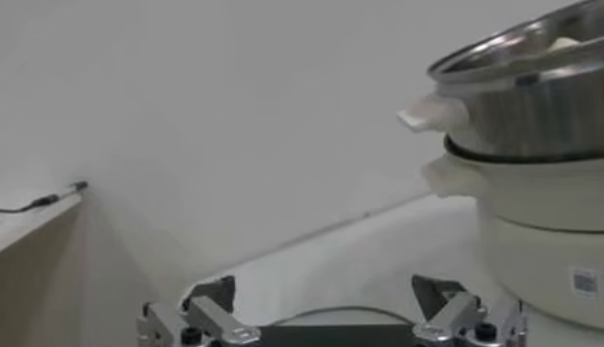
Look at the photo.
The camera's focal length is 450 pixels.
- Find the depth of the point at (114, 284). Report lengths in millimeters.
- 749 millimeters
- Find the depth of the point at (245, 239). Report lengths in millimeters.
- 740 millimeters
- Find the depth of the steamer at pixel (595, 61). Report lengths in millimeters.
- 259 millimeters
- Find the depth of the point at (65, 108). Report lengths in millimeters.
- 679 millimeters
